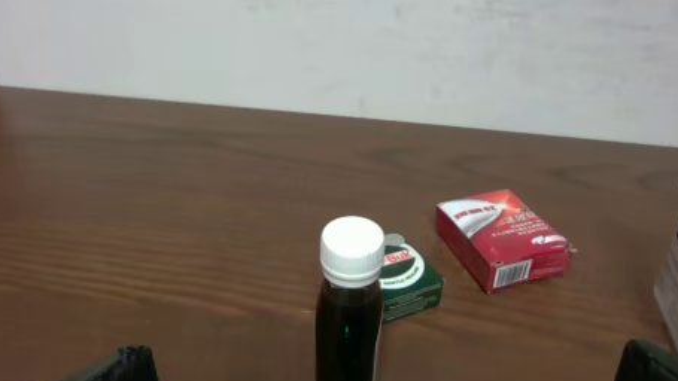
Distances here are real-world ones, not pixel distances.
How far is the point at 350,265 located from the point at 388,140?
369mm

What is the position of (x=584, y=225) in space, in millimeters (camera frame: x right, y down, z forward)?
(224, 32, 425)

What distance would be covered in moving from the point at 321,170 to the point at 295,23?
18.8 cm

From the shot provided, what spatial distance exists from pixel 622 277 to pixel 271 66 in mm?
442

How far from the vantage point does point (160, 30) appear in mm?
597

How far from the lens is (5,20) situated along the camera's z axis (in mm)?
621

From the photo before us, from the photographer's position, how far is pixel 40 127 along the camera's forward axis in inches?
22.51

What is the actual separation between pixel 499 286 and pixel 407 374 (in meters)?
0.103

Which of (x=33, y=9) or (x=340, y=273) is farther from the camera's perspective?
(x=33, y=9)

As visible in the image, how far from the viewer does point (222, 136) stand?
0.563 m

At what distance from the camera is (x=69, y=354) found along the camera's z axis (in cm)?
29.8

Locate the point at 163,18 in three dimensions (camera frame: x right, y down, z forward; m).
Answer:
(-0.207, -0.203, 0.588)

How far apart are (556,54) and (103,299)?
50.9 cm

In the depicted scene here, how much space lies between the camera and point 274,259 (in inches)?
14.87

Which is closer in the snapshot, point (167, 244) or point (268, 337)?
point (268, 337)

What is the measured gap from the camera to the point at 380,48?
565mm

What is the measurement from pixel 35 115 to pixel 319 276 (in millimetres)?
446

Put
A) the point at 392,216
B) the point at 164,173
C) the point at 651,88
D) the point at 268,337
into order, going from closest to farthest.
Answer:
the point at 268,337 < the point at 392,216 < the point at 164,173 < the point at 651,88

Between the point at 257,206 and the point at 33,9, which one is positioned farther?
the point at 33,9

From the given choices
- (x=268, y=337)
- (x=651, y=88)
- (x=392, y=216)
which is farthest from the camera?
(x=651, y=88)

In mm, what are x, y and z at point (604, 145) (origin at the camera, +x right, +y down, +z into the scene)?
(328, -56, 573)

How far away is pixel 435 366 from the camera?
0.959 ft

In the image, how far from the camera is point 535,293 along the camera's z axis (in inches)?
13.69
